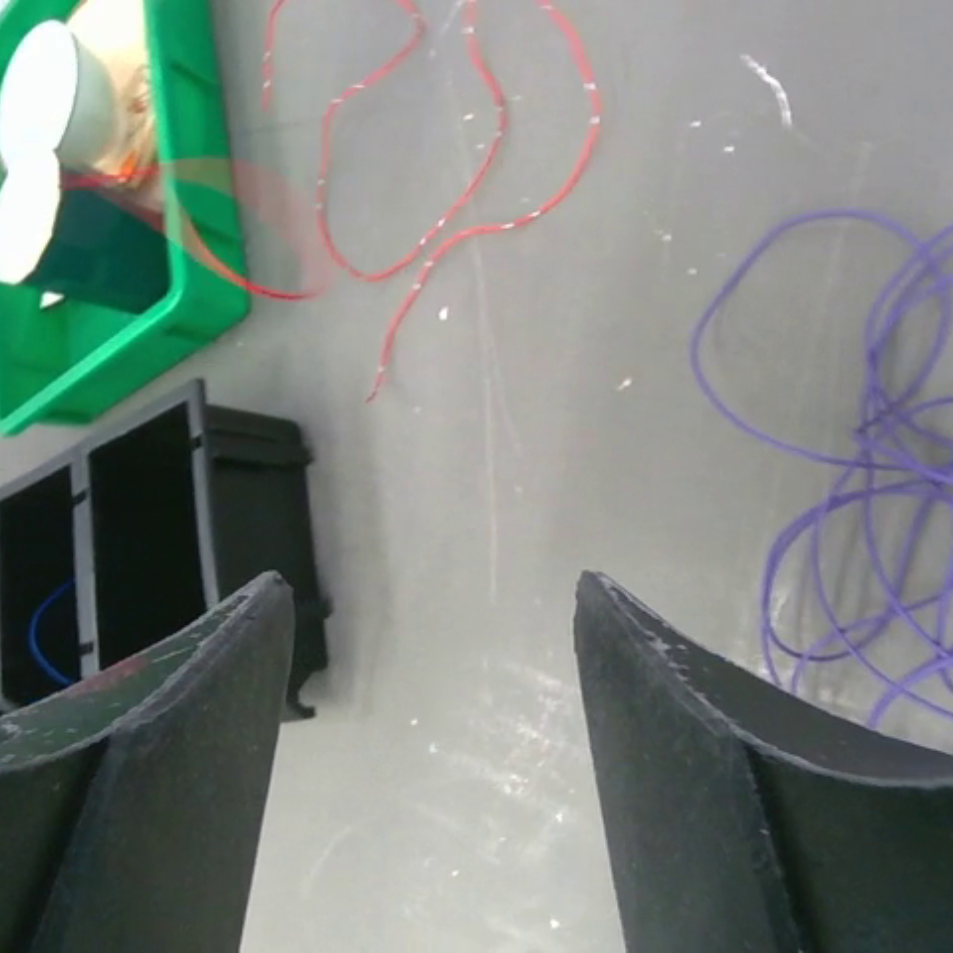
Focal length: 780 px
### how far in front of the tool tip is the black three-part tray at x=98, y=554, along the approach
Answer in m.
0.176 metres

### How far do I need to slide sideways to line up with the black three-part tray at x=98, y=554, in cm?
Left: 20.0 centimetres

